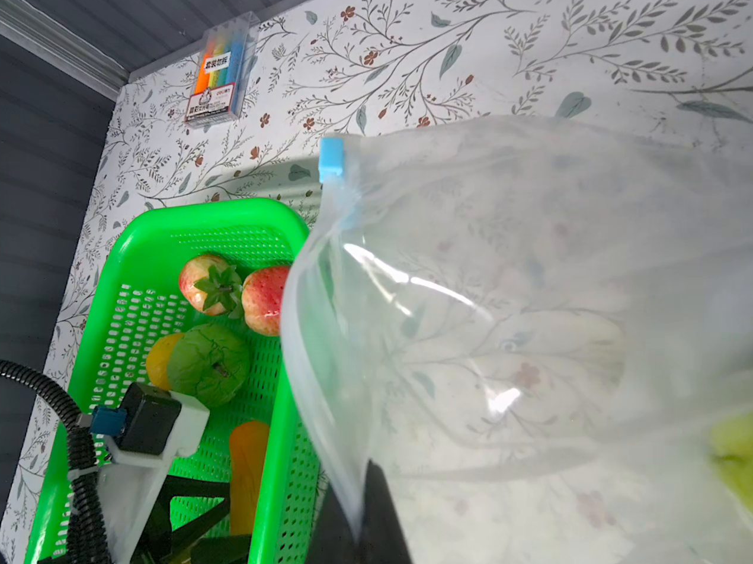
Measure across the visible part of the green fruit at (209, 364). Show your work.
Actual size ≈ 6.5 cm
Opposite edges: (174, 347), (243, 381)
Size in pixels = √((243 - 174)² + (381 - 347)²) = 77 px
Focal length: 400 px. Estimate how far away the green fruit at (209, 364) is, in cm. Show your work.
Depth = focal length · actual size / size in pixels = 400 · 6.5 / 77 = 33.8 cm
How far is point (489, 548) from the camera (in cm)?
24.9
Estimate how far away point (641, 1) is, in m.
0.285
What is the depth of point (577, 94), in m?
0.293
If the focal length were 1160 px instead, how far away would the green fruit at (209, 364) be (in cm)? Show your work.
Depth = focal length · actual size / size in pixels = 1160 · 6.5 / 77 = 97.9 cm
